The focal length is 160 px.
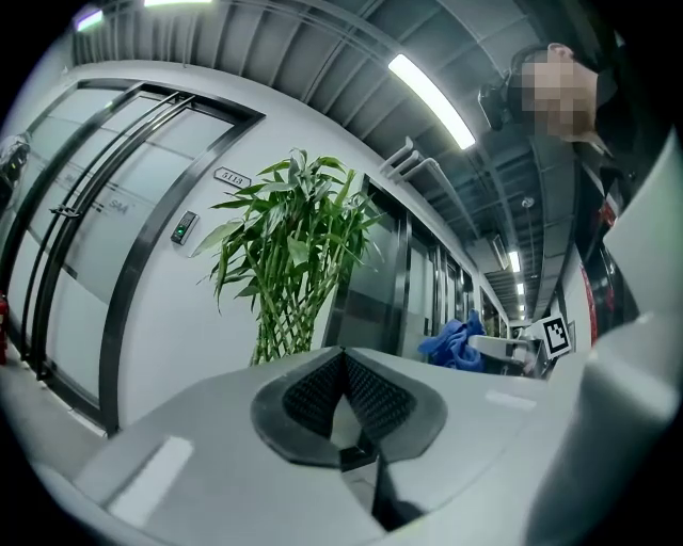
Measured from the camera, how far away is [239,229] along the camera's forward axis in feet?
1.21

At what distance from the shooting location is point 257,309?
0.79 meters

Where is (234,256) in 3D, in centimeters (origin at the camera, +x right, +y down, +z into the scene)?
(-57.9, -7.9, 77.1)

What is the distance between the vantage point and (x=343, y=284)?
1.16 meters

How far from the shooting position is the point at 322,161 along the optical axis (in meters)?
0.54

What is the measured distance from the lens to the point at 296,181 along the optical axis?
43.9 cm

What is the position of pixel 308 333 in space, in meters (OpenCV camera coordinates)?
(-0.101, 0.193, 0.473)

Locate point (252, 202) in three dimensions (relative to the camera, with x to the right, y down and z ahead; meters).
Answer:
(-0.279, -0.217, 0.443)

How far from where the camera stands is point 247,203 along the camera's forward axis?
17.12 inches

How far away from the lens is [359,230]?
2.048 ft

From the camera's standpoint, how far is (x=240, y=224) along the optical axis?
14.49 inches

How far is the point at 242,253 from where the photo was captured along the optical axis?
2.612 feet
